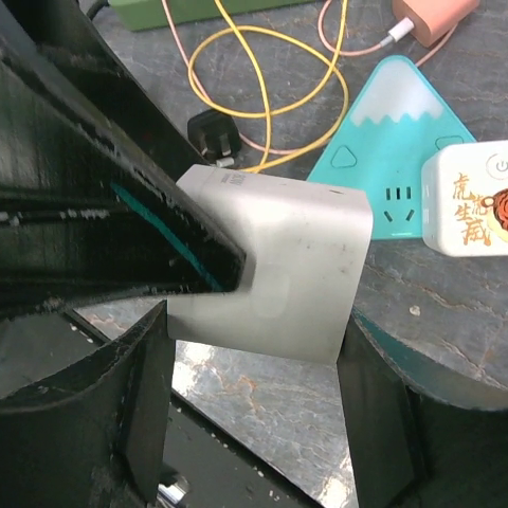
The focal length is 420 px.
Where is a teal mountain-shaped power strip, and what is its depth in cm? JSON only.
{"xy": [399, 122], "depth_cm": 26.1}
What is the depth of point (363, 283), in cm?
29.8
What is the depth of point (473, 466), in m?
0.056
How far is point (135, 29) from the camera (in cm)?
36.0
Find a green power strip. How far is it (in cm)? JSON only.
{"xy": [141, 15], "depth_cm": 34.4}
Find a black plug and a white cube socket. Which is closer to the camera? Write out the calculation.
Black plug: at (212, 129), depth ~ 30.4 cm
White cube socket: at (491, 195), depth ~ 20.1 cm
Compare the depths: 20.1 < 30.4
Closer: white cube socket
